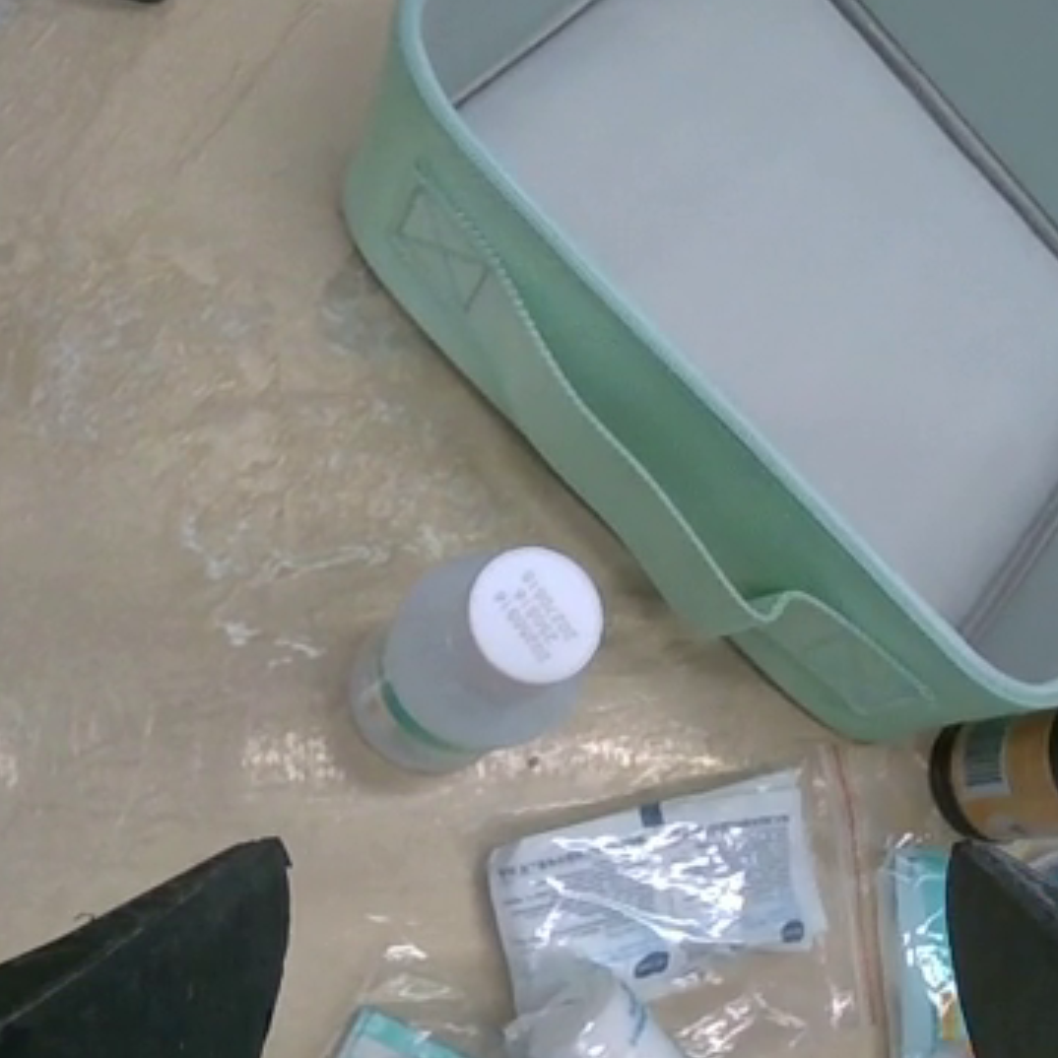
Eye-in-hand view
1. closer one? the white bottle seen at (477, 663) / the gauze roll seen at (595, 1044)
the white bottle
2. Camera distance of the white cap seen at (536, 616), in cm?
23.3cm
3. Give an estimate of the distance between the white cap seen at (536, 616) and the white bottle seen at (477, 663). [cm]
1.5cm
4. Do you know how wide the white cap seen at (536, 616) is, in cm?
2.7cm
